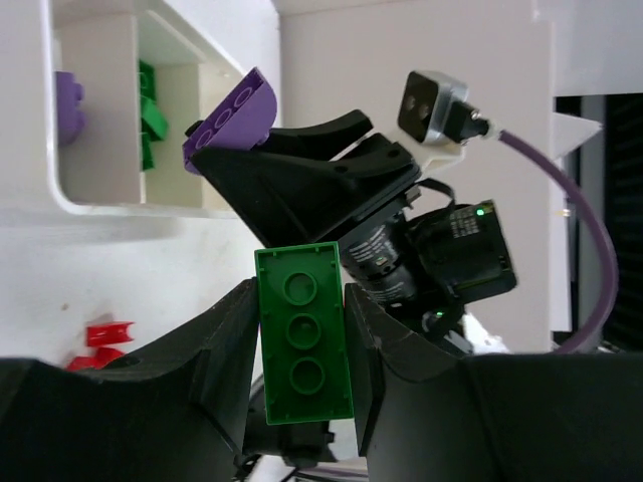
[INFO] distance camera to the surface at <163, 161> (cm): 35.0
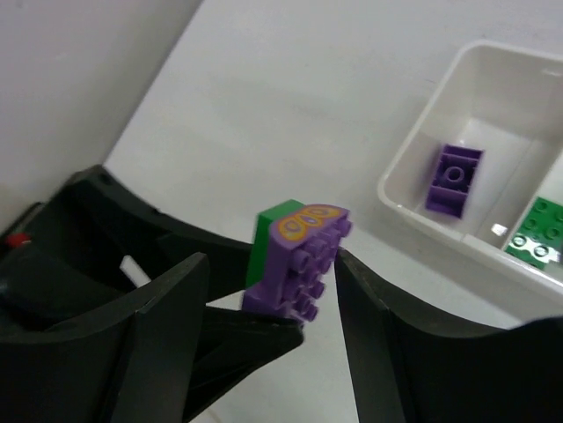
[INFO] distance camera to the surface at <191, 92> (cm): 50.5
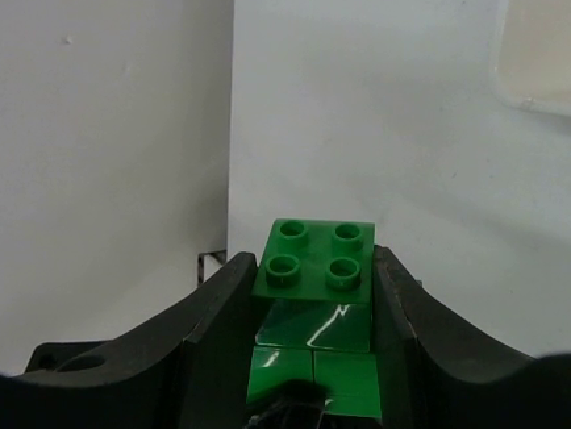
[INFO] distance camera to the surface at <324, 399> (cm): 14.9
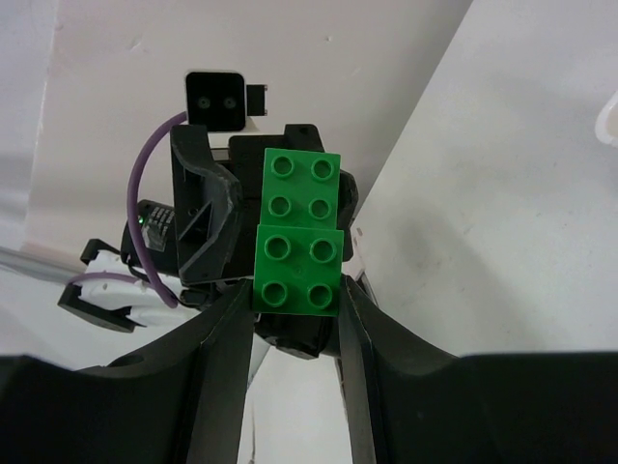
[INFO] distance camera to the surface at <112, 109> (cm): 61.5
